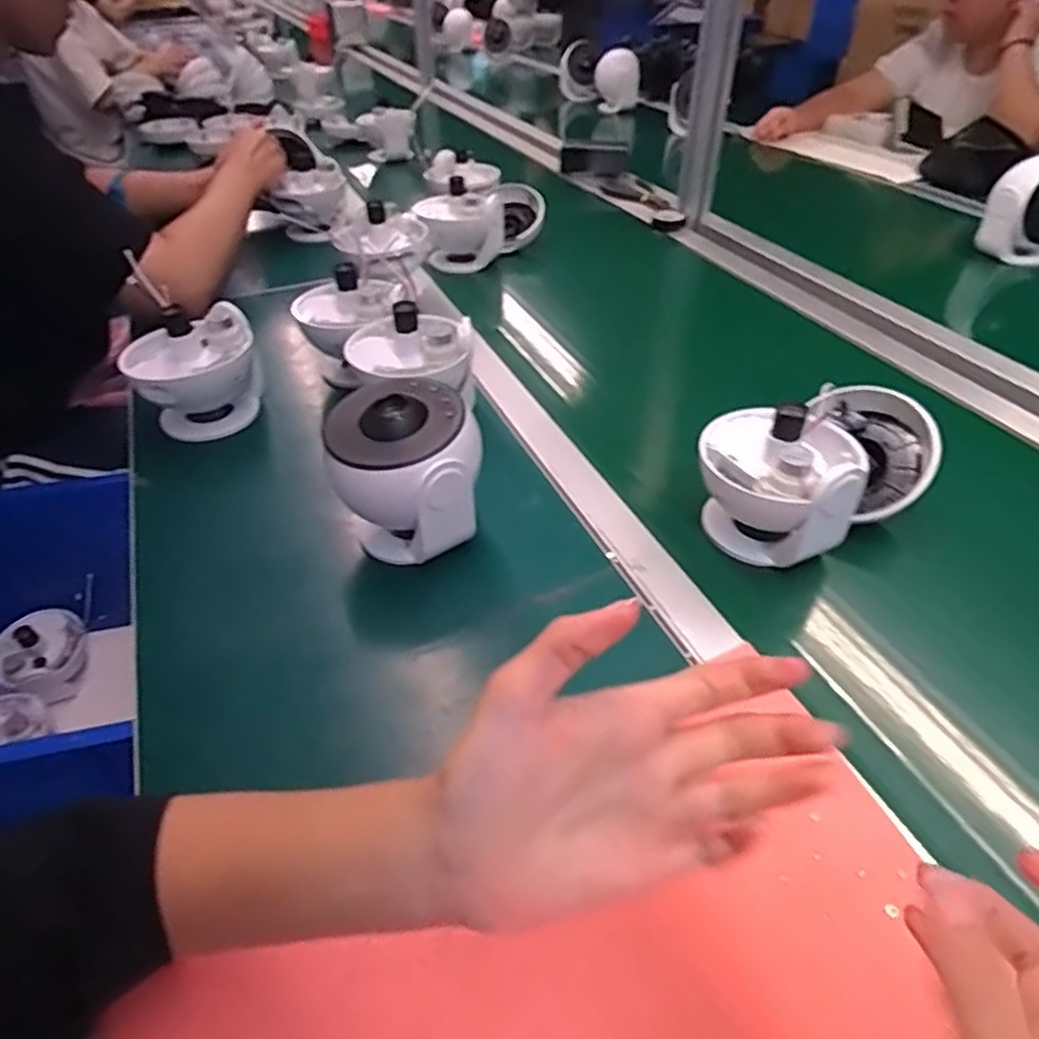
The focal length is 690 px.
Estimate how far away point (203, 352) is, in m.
0.632
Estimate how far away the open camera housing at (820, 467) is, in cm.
55.6
